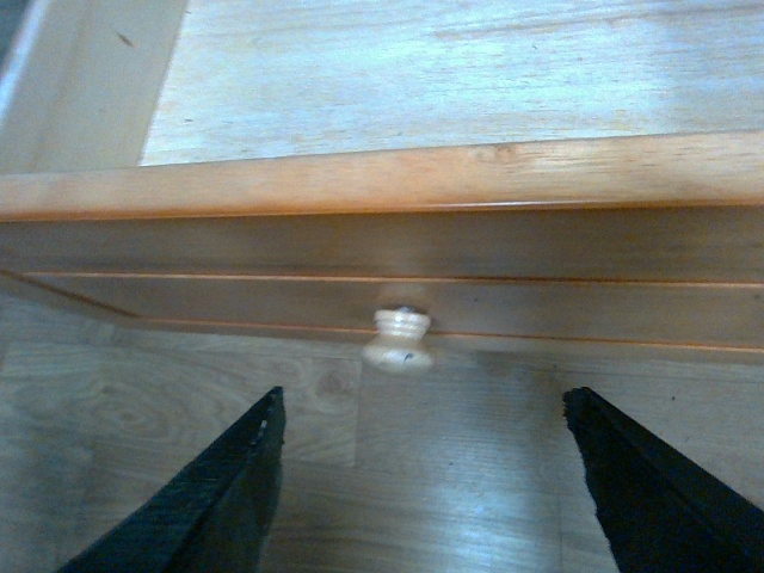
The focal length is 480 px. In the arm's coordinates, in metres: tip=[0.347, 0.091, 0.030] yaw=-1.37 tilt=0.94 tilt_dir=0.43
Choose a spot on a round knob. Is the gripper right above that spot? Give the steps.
Round knob: at (396, 351)
Going straight down, the gripper lands at: (508, 463)
Error right in the image ≈ -0.016 m
Error up in the image ≈ 0.022 m
Image right, in the arm's axes = (cos(yaw), sin(yaw)) = (cos(-1.37), sin(-1.37)) = (0.199, -0.980)
Image up, in the arm's axes = (-sin(yaw), cos(yaw)) = (0.980, 0.199)
Move = error right × image right + error up × image up = -0.016 × (0.199, -0.980) + 0.022 × (0.980, 0.199) = (0.018, 0.020) m
New position = tip + move = (0.347, 0.091) + (0.018, 0.020) = (0.365, 0.111) m
Distance to move = √(0.018² + 0.020²) = 0.027 m
Lined up (within 0.02 m)? 0.027 ≥ 0.02, so no
